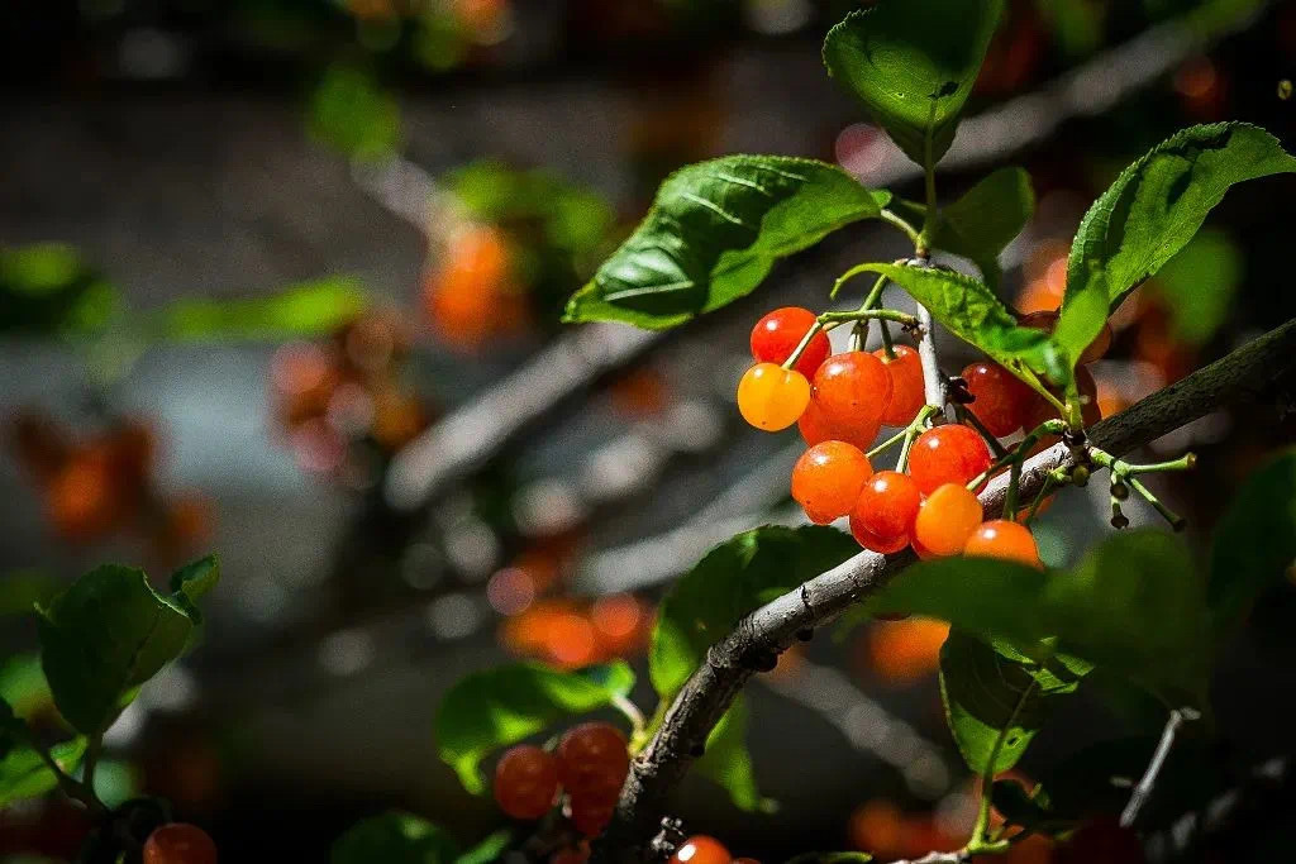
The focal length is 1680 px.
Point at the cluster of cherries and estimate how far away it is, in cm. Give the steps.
Pixel: (894, 400)
Opposite edges: (743, 377), (1033, 538)
Apparent size = sqrt((1033 - 743)**2 + (538 - 377)**2) = 332 px
True size ~ 4.0 cm
Distance = focal length * true size / apparent size = 1680 * 4.0 / 332 = 20.2 cm
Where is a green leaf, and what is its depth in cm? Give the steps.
Pixel: (1078, 609)
Opposite edges: (889, 583), (1205, 625)
Apparent size = sqrt((1205 - 889)**2 + (625 - 583)**2) = 319 px
True size ~ 3.3 cm
Distance = focal length * true size / apparent size = 1680 * 3.3 / 319 = 17.4 cm
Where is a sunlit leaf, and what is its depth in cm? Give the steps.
Pixel: (720, 235)
Opposite edges: (565, 316), (851, 176)
Apparent size = sqrt((851 - 565)**2 + (316 - 176)**2) = 318 px
True size ~ 4.1 cm
Distance = focal length * true size / apparent size = 1680 * 4.1 / 318 = 21.7 cm
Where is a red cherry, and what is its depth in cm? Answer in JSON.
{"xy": [852, 390], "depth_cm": 20.4}
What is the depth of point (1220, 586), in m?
0.187
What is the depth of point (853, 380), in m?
0.204
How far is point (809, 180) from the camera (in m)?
0.212
